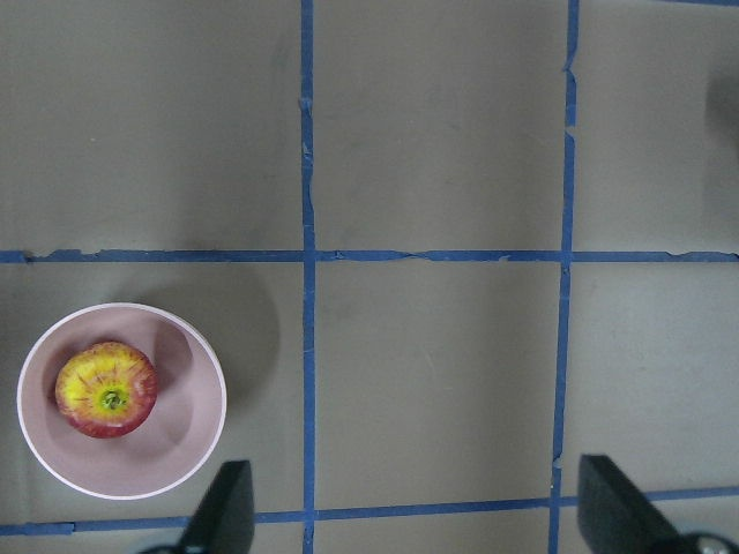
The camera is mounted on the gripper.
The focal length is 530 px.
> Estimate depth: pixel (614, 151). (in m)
0.493 m
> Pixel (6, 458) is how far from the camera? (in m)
0.459 m
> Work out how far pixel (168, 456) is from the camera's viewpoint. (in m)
0.457 m
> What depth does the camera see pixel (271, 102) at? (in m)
0.454 m
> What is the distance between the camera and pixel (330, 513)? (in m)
0.494 m
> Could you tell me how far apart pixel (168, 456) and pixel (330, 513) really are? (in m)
0.156 m
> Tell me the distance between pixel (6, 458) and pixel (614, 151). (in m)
0.607 m
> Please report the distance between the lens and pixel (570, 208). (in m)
0.493 m
